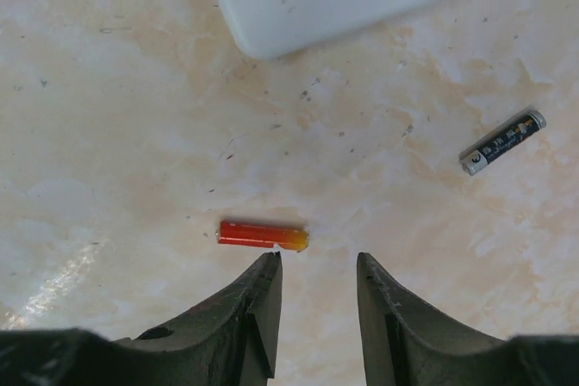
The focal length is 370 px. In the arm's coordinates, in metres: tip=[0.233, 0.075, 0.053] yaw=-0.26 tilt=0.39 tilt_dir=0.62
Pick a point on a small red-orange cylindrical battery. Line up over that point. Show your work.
Small red-orange cylindrical battery: pixel (264, 235)
Going straight down, the gripper lands at: (297, 207)
Gap right in the image ≈ -0.017 m
Gap up in the image ≈ -0.012 m
Image right, in the arm's axes = (cos(yaw), sin(yaw)) = (cos(-0.26), sin(-0.26)) = (0.966, -0.257)
Image up, in the arm's axes = (-sin(yaw), cos(yaw)) = (0.257, 0.966)
Move = gap right · image right + gap up · image up = -0.017 · (0.966, -0.257) + (-0.012) · (0.257, 0.966) = (-0.020, -0.007) m
New position = tip + move = (0.233, 0.075) + (-0.020, -0.007) = (0.213, 0.068) m
Length of the move = √((-0.020)² + (-0.007)²) = 0.021 m
Already lined up (within 0.02 m)? 0.021 ≥ 0.02, so no
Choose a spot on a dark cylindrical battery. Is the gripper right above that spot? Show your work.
Dark cylindrical battery: pixel (503, 142)
Going straight down, the gripper lands at: (297, 207)
Gap right in the image ≈ 0.101 m
Gap up in the image ≈ 0.029 m
Image right, in the arm's axes = (cos(yaw), sin(yaw)) = (cos(-0.26), sin(-0.26)) = (0.966, -0.257)
Image up, in the arm's axes = (-sin(yaw), cos(yaw)) = (0.257, 0.966)
Move = gap right · image right + gap up · image up = 0.101 · (0.966, -0.257) + 0.029 · (0.257, 0.966) = (0.105, 0.002) m
New position = tip + move = (0.233, 0.075) + (0.105, 0.002) = (0.338, 0.077) m
Length of the move = √(0.105² + 0.002²) = 0.105 m
Lined up (within 0.02 m)? 0.105 ≥ 0.02, so no
